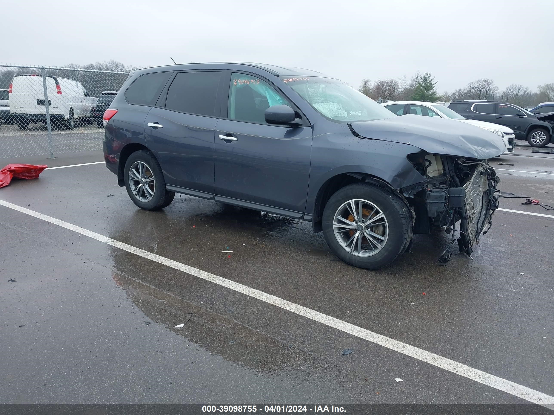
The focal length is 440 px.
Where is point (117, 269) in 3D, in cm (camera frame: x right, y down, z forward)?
(-155, 60, 426)

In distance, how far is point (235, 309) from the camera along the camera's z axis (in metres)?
3.53

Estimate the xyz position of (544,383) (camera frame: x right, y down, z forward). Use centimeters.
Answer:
(163, 107, 267)

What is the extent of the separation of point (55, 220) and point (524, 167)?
37.0 feet

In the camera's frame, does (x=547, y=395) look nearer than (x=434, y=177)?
Yes

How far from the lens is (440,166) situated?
427cm

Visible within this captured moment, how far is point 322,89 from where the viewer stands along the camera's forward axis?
5.07 meters

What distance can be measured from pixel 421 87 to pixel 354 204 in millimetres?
54138

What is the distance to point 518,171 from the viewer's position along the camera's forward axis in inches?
427

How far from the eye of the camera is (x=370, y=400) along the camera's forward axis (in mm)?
2514

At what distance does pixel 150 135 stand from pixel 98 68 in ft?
63.4

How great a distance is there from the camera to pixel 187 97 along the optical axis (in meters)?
5.52

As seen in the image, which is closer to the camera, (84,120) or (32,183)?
(32,183)

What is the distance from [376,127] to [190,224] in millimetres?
2747

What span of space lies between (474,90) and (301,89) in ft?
202

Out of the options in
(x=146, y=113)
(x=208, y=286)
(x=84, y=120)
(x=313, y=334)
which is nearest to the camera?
(x=313, y=334)

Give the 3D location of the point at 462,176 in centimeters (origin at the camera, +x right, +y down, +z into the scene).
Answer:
(189, -31, 449)

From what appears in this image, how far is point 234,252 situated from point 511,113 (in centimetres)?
1656

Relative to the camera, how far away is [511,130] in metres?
13.5

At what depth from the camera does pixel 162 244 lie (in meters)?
4.98

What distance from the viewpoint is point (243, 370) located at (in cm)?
276

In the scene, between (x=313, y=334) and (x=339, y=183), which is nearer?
(x=313, y=334)

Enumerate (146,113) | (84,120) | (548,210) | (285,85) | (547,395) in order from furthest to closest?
(84,120)
(548,210)
(146,113)
(285,85)
(547,395)
